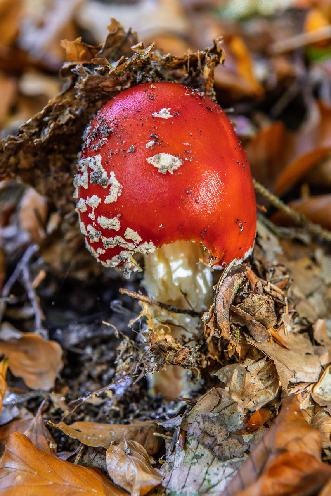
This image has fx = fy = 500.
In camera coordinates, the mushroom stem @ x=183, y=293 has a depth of 177 millimeters.
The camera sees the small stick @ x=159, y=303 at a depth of 172 millimeters.
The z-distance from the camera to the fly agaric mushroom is 146 millimeters.
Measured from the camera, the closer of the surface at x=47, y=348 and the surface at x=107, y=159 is the surface at x=107, y=159.
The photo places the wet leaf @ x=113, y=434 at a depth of 165 millimeters.
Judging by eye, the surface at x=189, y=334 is 176 millimeters from the camera.
